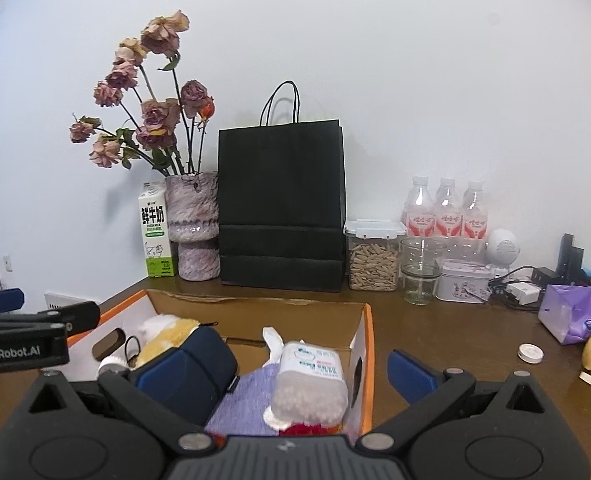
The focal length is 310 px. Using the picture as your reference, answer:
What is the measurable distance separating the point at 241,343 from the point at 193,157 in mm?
416

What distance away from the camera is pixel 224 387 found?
0.968 ft

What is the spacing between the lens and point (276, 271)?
62.3cm

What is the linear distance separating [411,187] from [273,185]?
298 mm

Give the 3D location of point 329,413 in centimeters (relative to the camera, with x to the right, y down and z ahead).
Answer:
(3.0, 14.9, 23.7)

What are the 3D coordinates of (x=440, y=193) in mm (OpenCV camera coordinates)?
(307, -107, 609)

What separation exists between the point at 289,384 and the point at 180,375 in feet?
0.530

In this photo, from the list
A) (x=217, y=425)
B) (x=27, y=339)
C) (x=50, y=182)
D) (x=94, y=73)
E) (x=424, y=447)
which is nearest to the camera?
(x=424, y=447)

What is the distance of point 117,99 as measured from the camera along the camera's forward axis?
1.822ft

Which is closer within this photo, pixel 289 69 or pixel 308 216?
pixel 308 216

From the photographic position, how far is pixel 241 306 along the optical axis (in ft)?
1.333

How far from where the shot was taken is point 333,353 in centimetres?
30.6

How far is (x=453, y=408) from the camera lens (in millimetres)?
66

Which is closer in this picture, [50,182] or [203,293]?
[203,293]

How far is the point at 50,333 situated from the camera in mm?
119

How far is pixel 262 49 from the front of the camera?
639 millimetres

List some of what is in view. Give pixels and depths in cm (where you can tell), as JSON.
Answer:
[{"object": "dark blue pouch", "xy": [199, 368]}, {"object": "white tissue pack", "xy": [312, 376], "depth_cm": 25.4}, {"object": "purple pack", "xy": [571, 314]}, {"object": "purple cloth", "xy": [246, 397], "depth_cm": 28.9}]

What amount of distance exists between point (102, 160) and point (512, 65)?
36.78 inches
